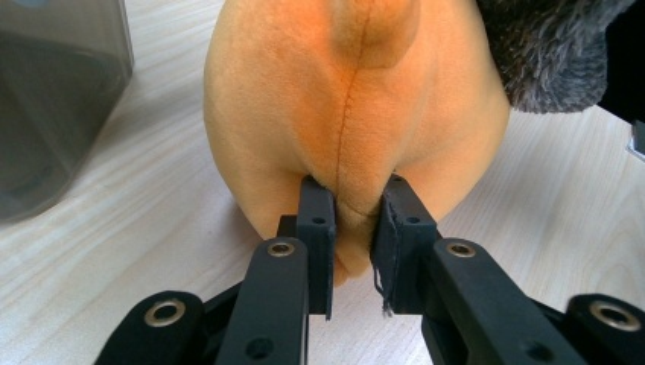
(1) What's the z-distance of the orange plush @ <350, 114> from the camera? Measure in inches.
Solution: Its depth is about 3.0 in.
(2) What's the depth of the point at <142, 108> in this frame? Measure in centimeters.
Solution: It's roughly 18.8 cm from the lens.
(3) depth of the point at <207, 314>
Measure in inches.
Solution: It's roughly 2.5 in from the lens.
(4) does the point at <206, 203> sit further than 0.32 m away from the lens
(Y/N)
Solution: N
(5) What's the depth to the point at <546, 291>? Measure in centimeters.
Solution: Its depth is about 17.5 cm.
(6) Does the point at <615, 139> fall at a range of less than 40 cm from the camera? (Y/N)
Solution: Y
